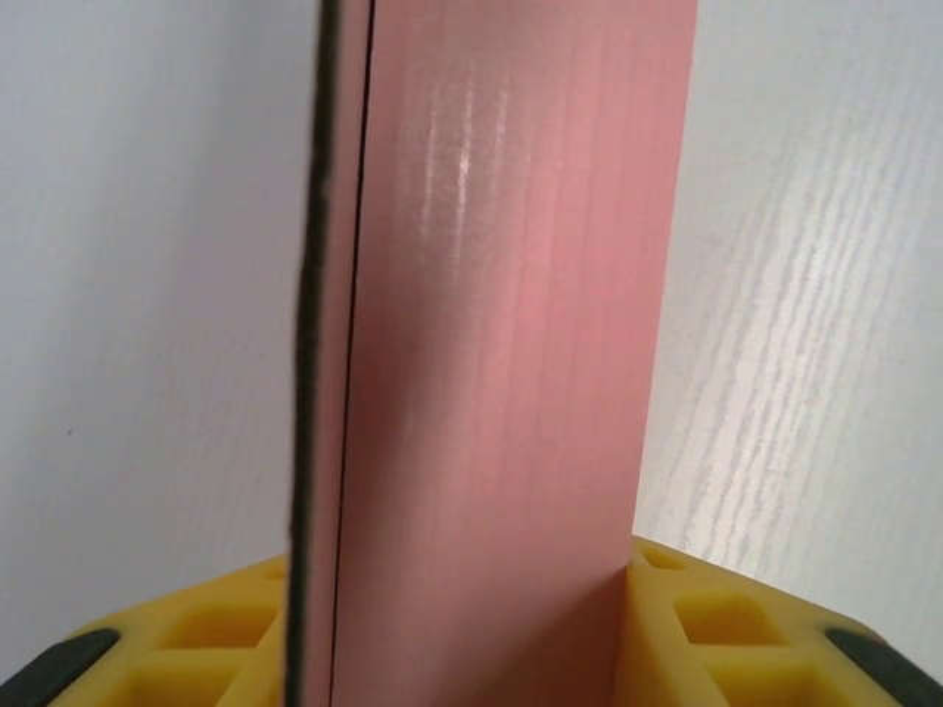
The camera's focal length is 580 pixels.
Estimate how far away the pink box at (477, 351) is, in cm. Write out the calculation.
True size ~ 4.0 cm
Edge pixels: (318, 340), (653, 364)
Size in pixels = sqrt((653 - 318)**2 + (364 - 340)**2) = 336 px
Depth = focal length * true size / size in pixels = 580 * 4.0 / 336 = 6.9 cm
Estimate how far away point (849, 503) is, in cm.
16.9
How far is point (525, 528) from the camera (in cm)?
6.8
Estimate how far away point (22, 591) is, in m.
0.19
